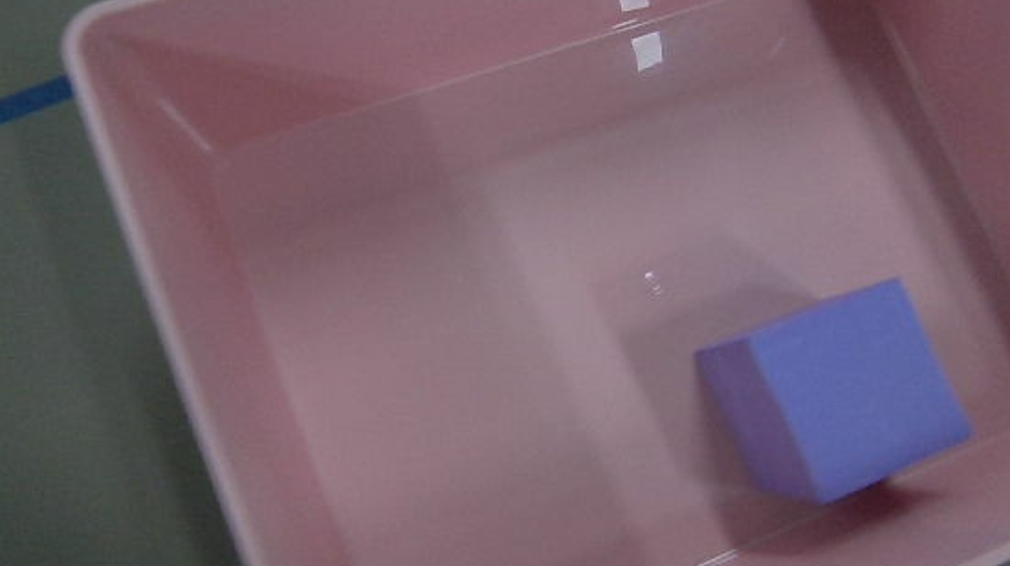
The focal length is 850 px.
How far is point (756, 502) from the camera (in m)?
0.340
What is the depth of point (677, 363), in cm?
34.6
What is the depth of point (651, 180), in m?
0.360
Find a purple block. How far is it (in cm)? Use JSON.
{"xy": [833, 394], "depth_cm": 29.2}
